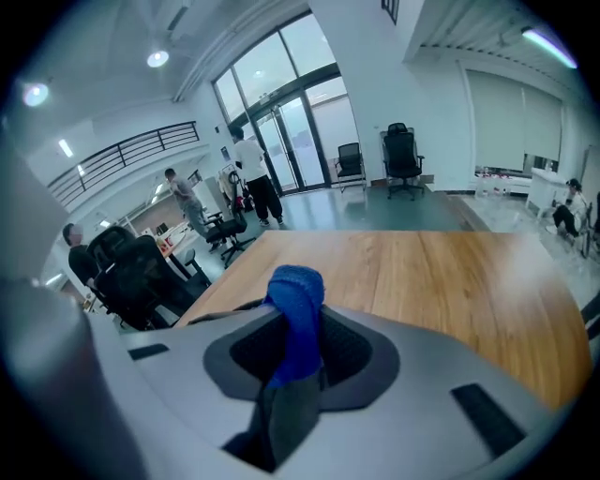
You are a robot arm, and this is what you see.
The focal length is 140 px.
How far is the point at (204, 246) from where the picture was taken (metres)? 2.777
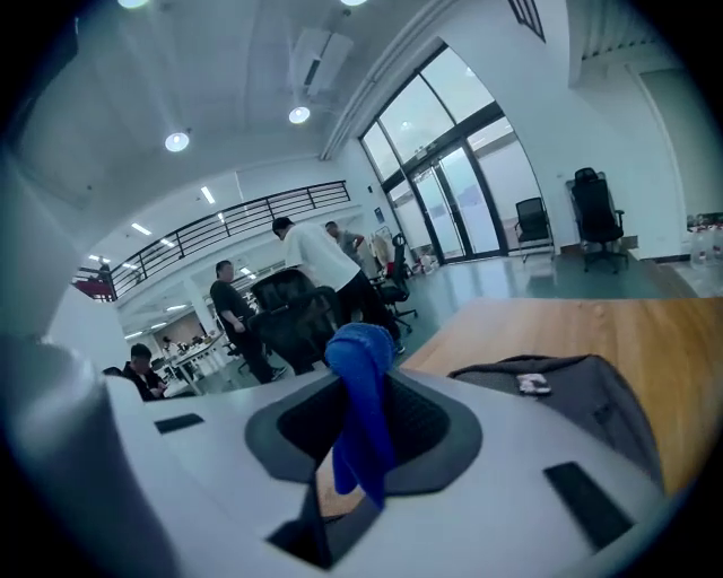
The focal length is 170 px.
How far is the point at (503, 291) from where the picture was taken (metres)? 1.848
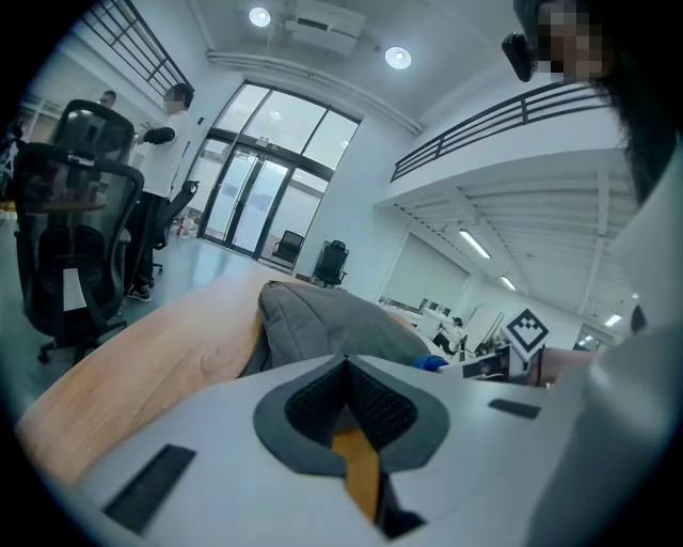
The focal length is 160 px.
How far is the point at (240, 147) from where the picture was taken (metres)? 3.031
